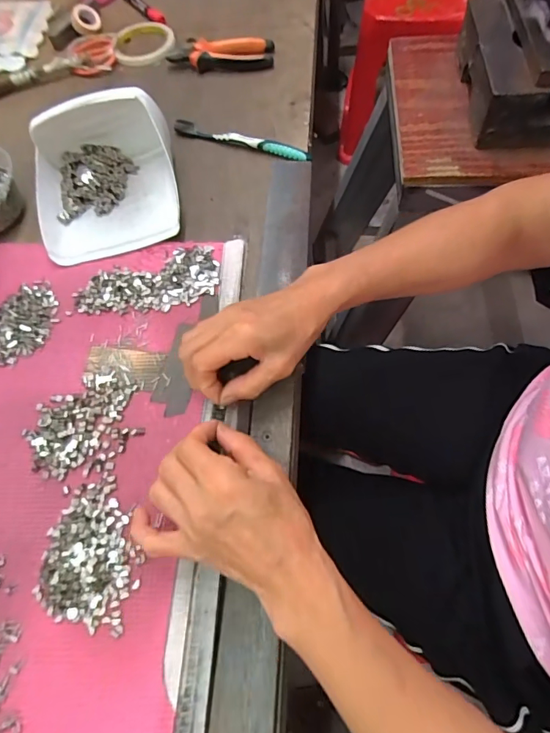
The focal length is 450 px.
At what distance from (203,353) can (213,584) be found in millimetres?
164

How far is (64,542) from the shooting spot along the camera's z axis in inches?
14.69

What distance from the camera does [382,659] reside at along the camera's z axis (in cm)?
28.6

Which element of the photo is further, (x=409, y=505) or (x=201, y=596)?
(x=409, y=505)

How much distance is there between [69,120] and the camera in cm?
46.2

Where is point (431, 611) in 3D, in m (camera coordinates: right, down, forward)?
(0.167, 0.251, 0.517)

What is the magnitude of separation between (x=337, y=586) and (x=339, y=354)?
31.7cm

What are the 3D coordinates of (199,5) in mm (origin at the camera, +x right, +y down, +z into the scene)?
(-137, -652, 723)

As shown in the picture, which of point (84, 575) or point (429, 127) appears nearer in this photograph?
point (84, 575)

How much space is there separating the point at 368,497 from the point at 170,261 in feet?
1.206

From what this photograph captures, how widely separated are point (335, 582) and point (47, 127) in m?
0.511

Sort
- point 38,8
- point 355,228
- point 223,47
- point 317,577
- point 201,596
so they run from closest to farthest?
point 317,577 < point 201,596 < point 223,47 < point 38,8 < point 355,228

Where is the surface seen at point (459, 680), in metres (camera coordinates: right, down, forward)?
(0.183, 0.302, 0.494)

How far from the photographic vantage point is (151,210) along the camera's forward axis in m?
0.478

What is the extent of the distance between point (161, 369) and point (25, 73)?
52.0 centimetres

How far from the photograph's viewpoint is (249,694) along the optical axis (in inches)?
13.51

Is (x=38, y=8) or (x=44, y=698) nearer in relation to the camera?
(x=44, y=698)

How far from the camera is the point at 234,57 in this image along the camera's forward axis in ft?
1.871

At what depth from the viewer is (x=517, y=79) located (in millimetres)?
461

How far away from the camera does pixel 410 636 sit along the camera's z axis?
530 mm

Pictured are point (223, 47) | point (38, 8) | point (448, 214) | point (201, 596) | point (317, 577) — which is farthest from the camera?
point (38, 8)

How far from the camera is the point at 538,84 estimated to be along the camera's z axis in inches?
17.77

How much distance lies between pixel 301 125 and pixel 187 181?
0.164 metres
